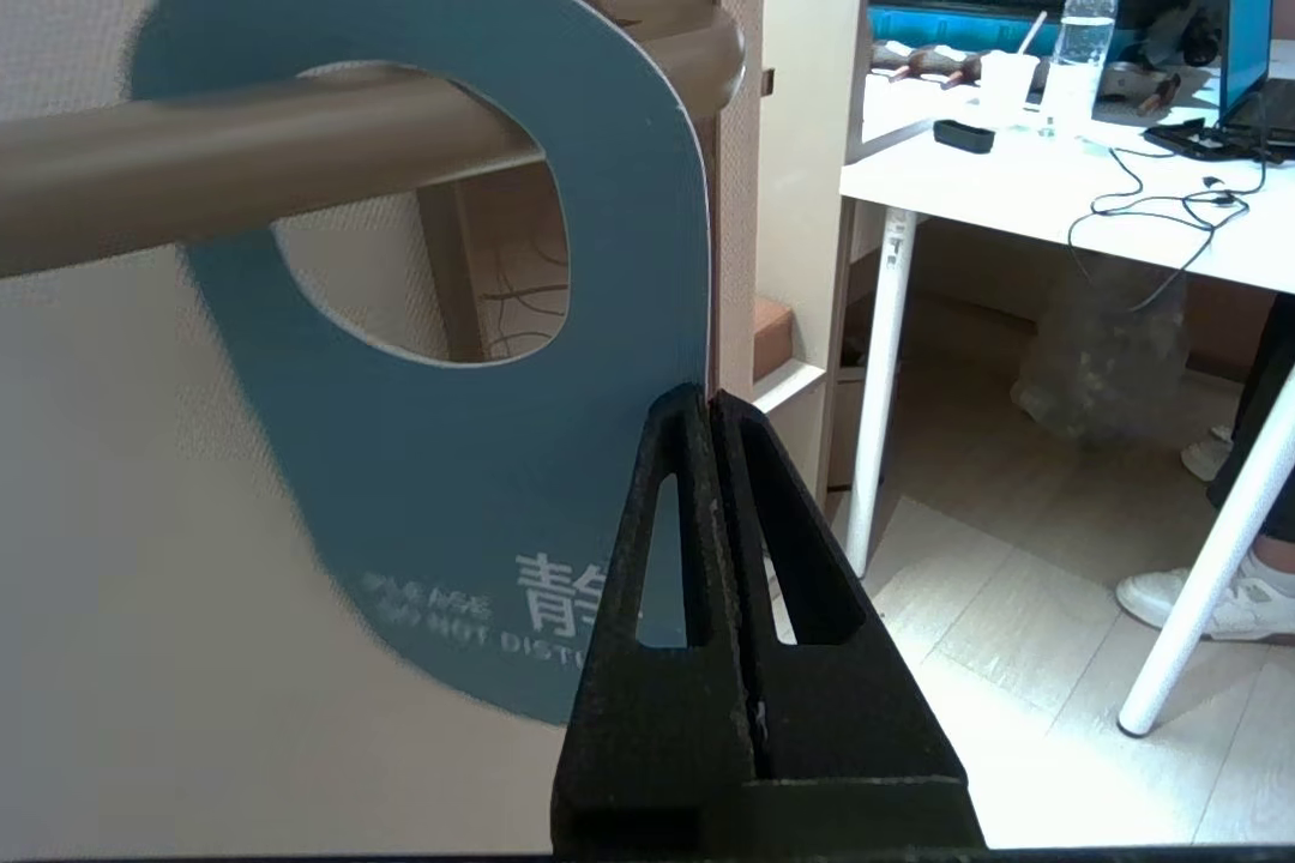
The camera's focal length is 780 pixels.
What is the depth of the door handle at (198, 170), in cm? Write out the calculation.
True size ≈ 1.7 cm
Edges: (190, 98), (207, 236)
Size in pixels = √((207 - 190)² + (236 - 98)²) = 139 px
Distance from the camera = focal length × true size / size in pixels = 780 × 1.7 / 139 = 9.5 cm
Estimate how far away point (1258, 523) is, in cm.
89.7
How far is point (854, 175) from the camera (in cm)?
99.0
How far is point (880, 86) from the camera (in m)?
1.232
